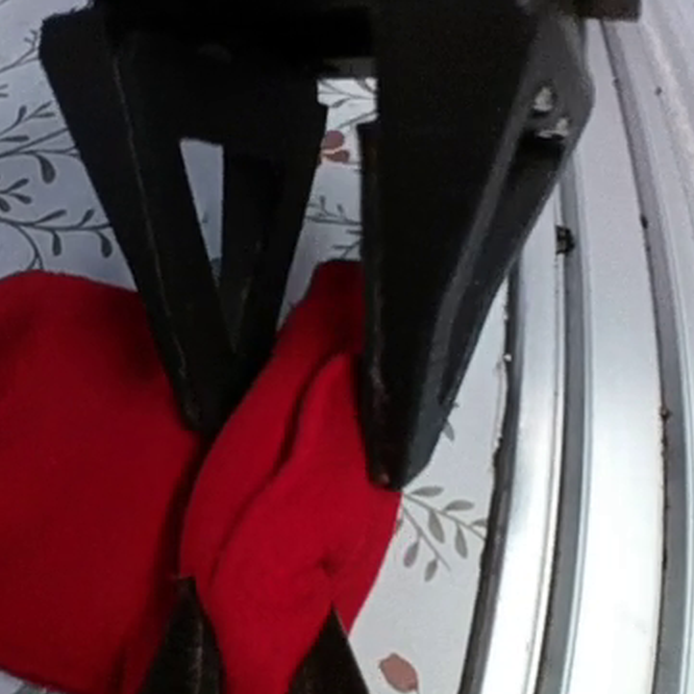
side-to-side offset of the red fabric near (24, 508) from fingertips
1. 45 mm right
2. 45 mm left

2

